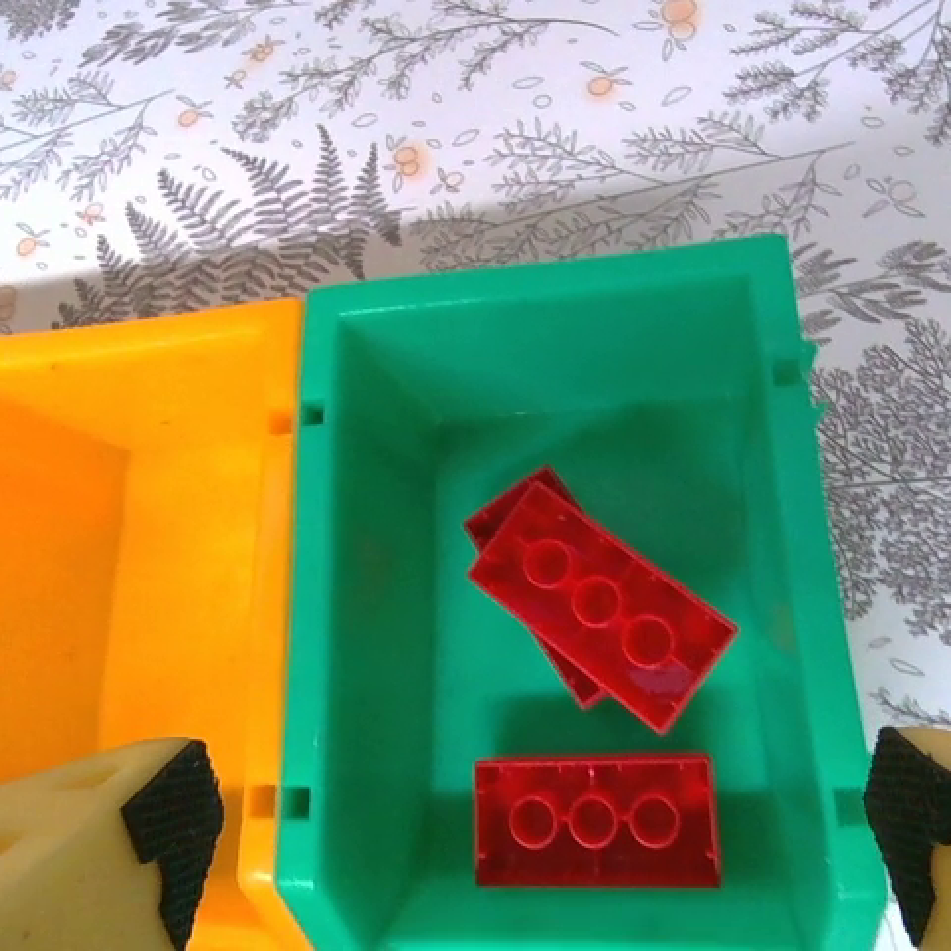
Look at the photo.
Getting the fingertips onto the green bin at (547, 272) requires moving 0.3 centimeters right, 3.7 centimeters up and 12.1 centimeters forward.
